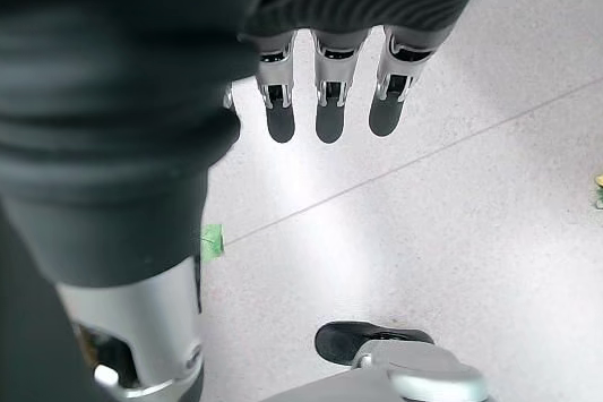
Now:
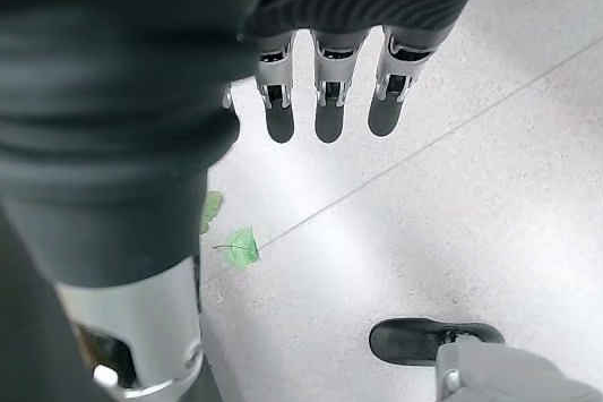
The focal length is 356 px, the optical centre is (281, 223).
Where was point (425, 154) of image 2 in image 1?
[391, 178]
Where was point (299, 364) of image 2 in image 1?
[246, 356]
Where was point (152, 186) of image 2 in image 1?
on the gripper
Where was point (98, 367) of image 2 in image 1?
on the gripper
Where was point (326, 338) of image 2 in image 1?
[274, 336]
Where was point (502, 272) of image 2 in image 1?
[442, 300]
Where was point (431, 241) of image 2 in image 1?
[382, 261]
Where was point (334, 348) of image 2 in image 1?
[279, 347]
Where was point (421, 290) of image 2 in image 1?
[366, 305]
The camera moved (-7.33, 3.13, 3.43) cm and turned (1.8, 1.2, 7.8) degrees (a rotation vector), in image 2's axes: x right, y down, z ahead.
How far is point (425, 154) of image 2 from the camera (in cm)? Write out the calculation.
Match in image 1: (391, 178)
Lens distortion: small
With the camera's turn undone = (391, 178) rotated by (-1.8, -1.2, -7.8) degrees = (376, 176)
Parallax in x = 376 − 425 = -49 px
Pixels from centre = 376 − 281 = 95 px
Depth = (focal length × move right − pixels from centre × move ahead) / parallax = (356 × (-7.33) − 95 × 3.43) / (-49) = (-2609.48 − 325.85) / (-49) = -2935.33 / (-49) = 59.9 cm
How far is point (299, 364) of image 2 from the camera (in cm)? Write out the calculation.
Match in image 1: (246, 356)
Lens distortion: small
With the camera's turn undone = (246, 356) rotated by (-1.8, -1.2, -7.8) degrees = (257, 373)
Parallax in x = 257 − 299 = -42 px
Pixels from centre = 257 − 281 = -24 px
Depth = (focal length × move right − pixels from centre × move ahead) / parallax = (356 × (-7.33) − (-24) × 3.43) / (-42) = (-2609.48 − (-82.32)) / (-42) = -2527.16 / (-42) = 60.2 cm
